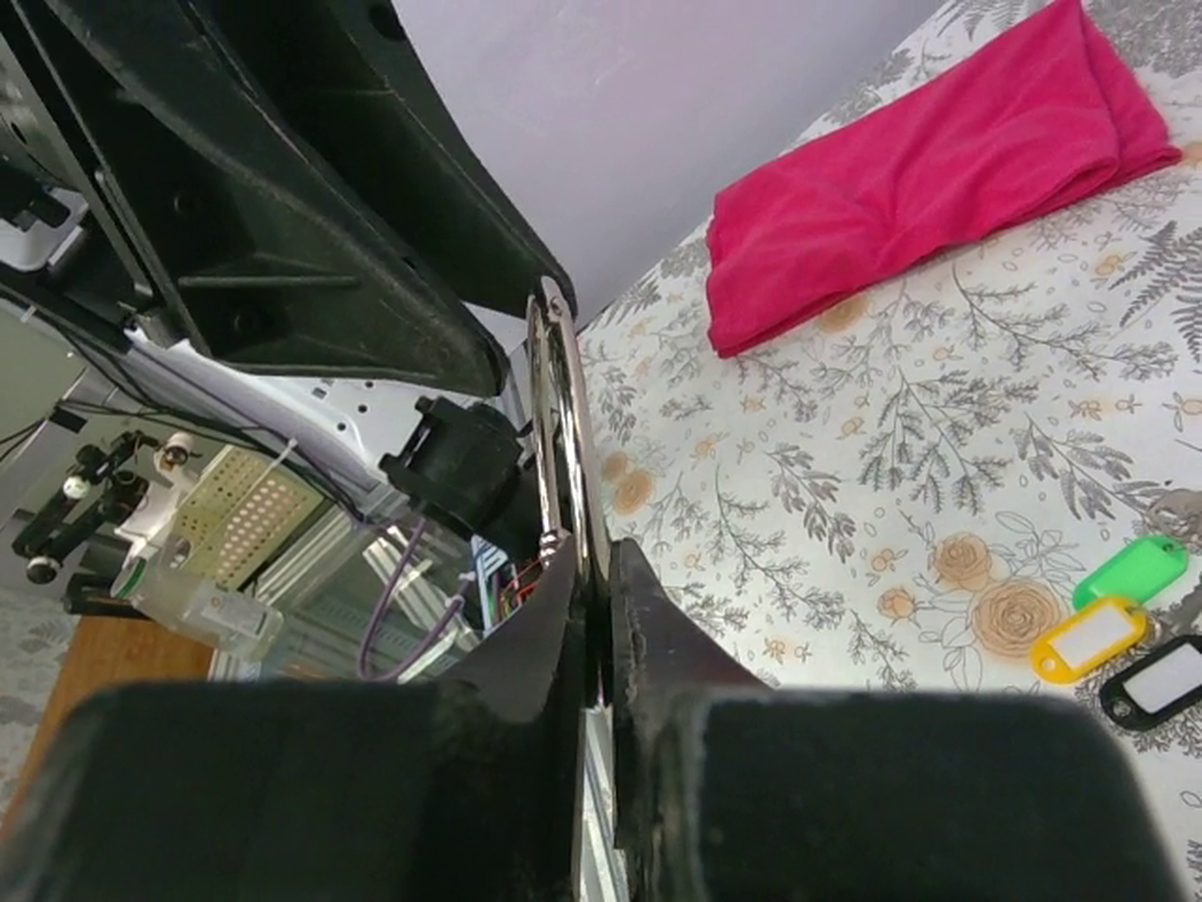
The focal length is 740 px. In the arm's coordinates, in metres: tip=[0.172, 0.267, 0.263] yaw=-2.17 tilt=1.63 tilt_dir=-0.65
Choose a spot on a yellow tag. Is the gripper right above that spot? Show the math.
Yellow tag: at (1109, 624)
Spot straight below the gripper: (1014, 855)
Offset right in the image ≈ 0.069 m
Offset up in the image ≈ 0.074 m
Image right, in the arm's axes = (cos(yaw), sin(yaw)) = (cos(-2.17), sin(-2.17)) = (-0.564, -0.826)
Image up, in the arm's axes = (-sin(yaw), cos(yaw)) = (0.826, -0.564)
Move = offset right × image right + offset up × image up = 0.069 × (-0.564, -0.826) + 0.074 × (0.826, -0.564) = (0.022, -0.099) m
New position = tip + move = (0.172, 0.267) + (0.022, -0.099) = (0.194, 0.168) m
Length of the move = √(0.022² + (-0.099)²) = 0.101 m
Lined up (within 0.02 m)? 0.101 ≥ 0.02, so no
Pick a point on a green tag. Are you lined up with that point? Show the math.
Green tag: at (1150, 562)
Spot straight below the gripper: (1014, 855)
Offset right in the image ≈ 0.095 m
Offset up in the image ≈ 0.095 m
Image right, in the arm's axes = (cos(yaw), sin(yaw)) = (cos(-2.17), sin(-2.17)) = (-0.564, -0.826)
Image up, in the arm's axes = (-sin(yaw), cos(yaw)) = (0.826, -0.564)
Move = offset right × image right + offset up × image up = 0.095 × (-0.564, -0.826) + 0.095 × (0.826, -0.564) = (0.025, -0.132) m
New position = tip + move = (0.172, 0.267) + (0.025, -0.132) = (0.197, 0.135) m
Length of the move = √(0.025² + (-0.132)²) = 0.134 m
Lined up (within 0.02 m)? 0.134 ≥ 0.02, so no
